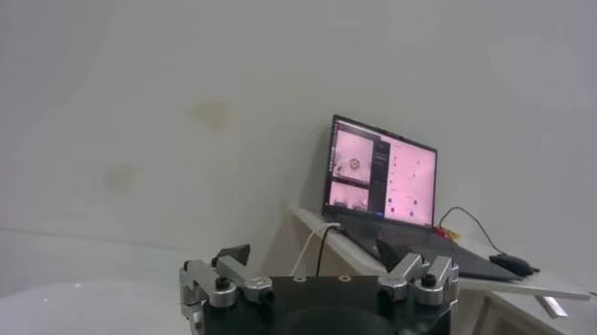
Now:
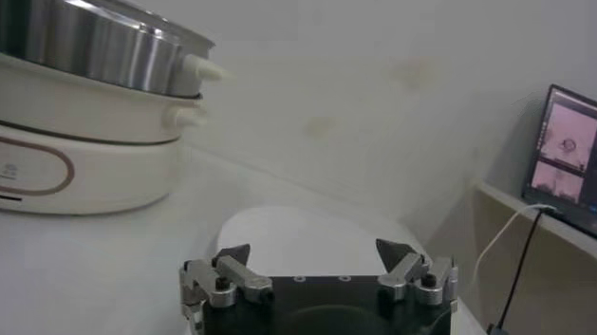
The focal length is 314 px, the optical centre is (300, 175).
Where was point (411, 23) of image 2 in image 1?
[201, 65]
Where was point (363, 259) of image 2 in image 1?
[150, 321]
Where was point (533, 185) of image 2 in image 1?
[331, 203]
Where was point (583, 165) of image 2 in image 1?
[367, 179]
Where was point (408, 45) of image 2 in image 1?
[202, 86]
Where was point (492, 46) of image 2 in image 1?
[281, 83]
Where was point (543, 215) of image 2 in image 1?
[328, 233]
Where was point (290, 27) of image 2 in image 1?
[65, 71]
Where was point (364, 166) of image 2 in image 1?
[180, 208]
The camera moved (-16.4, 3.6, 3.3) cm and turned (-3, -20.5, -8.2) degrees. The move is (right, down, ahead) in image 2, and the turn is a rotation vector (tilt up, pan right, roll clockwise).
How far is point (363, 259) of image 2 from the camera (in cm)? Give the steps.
Same point in image 1: (150, 321)
Lens distortion: small
Corrected for the turn = (150, 321) rotated by (3, 20.5, 8.2) degrees = (258, 275)
Parallax in x = 258 - 363 = -105 px
Pixels from centre = 258 - 300 = -42 px
Depth = (focal length × move right - pixels from centre × move ahead) / parallax = (314 × (-16.4) - (-42) × 3.3) / (-105) = (-5149.6 - (-138.6)) / (-105) = -5011 / (-105) = 47.7 cm
